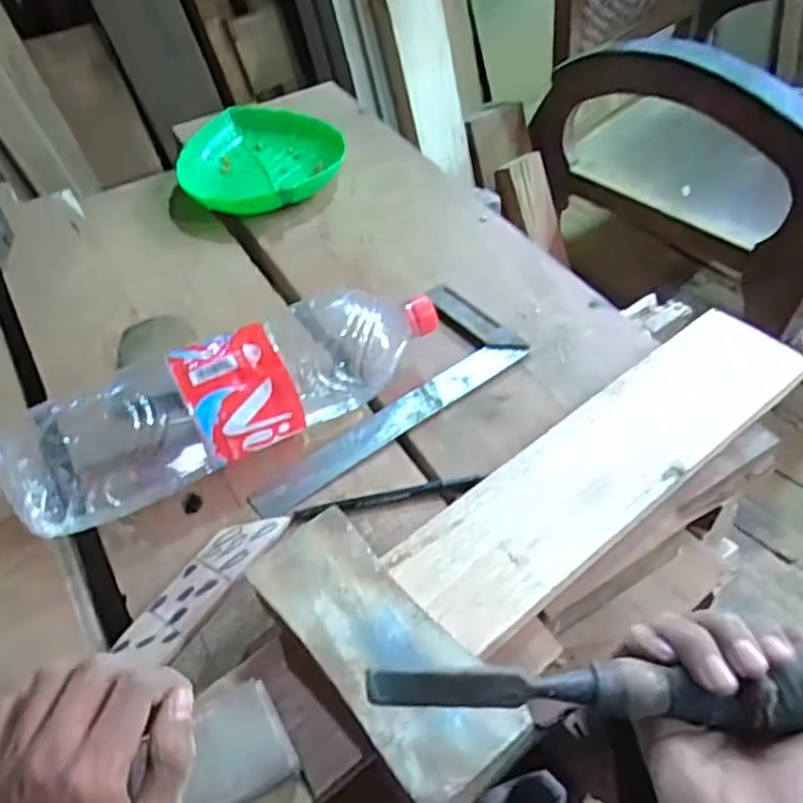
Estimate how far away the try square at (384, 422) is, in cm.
55.8
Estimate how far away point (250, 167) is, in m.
0.766
